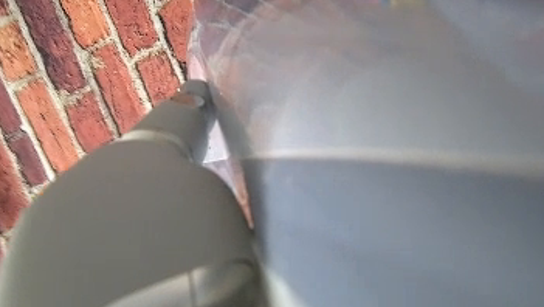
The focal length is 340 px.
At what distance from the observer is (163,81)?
0.535 metres

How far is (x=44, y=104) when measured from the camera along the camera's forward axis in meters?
0.564

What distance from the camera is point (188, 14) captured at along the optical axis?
521 mm

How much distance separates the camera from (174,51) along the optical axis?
528mm

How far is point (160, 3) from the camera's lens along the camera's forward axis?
20.64 inches

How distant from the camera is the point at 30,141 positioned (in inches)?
22.74

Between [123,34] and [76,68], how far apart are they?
9.4cm

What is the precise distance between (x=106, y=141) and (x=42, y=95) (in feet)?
0.417

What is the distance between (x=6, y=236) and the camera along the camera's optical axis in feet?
1.904

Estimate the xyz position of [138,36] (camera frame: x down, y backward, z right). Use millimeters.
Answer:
(-164, -532, -204)

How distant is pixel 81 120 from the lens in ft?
1.831

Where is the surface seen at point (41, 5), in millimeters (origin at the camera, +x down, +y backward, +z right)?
(-214, -547, -363)

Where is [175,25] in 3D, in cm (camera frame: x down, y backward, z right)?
(-17.7, -52.4, -14.5)

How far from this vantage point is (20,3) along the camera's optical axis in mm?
551
